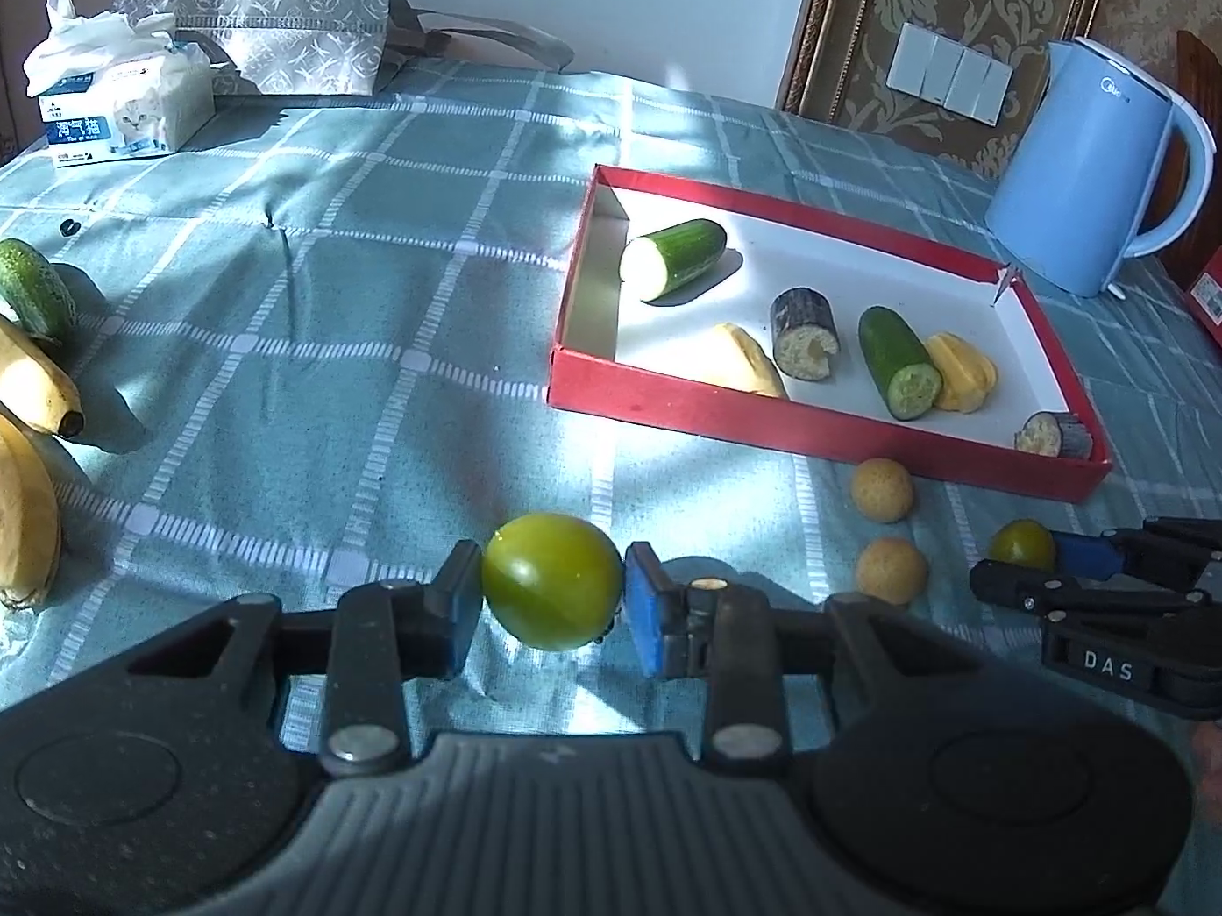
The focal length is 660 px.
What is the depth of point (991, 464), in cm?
26.6
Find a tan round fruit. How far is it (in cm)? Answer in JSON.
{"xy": [891, 569], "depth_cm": 22.1}
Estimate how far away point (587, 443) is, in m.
0.275
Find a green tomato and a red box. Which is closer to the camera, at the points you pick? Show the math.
Green tomato: pixel (550, 573), depth ≈ 13.7 cm
Red box: pixel (588, 379), depth ≈ 27.0 cm
Compare the depths: 13.7 < 27.0
Closer to the camera: green tomato
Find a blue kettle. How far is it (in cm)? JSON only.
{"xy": [1070, 197], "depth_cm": 43.9}
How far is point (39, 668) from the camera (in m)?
0.162
